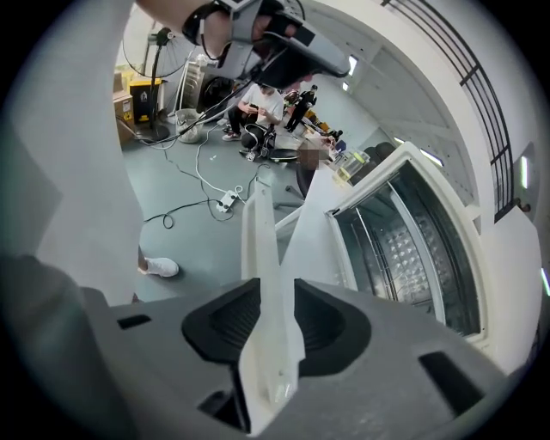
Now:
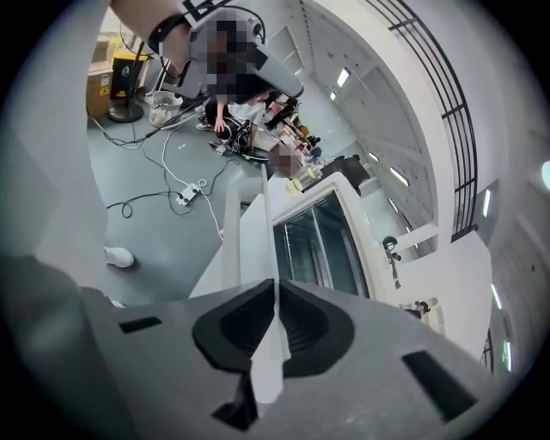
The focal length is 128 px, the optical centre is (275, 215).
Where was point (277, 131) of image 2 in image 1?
[297, 132]
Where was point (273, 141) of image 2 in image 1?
[296, 142]
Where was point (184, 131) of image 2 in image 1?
[212, 144]
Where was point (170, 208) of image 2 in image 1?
[211, 216]
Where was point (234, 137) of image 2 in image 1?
[261, 143]
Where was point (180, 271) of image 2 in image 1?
[227, 278]
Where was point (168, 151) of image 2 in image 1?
[201, 163]
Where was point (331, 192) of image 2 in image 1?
[404, 163]
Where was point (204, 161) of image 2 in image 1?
[236, 168]
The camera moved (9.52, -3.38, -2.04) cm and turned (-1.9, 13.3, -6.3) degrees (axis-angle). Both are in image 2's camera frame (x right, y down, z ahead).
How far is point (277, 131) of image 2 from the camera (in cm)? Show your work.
Match in image 1: (297, 132)
Lens distortion: too large to triangulate
Depth: about 427.1 cm
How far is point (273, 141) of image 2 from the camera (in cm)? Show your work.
Match in image 1: (296, 142)
Lens distortion: too large to triangulate
Depth: about 350.3 cm
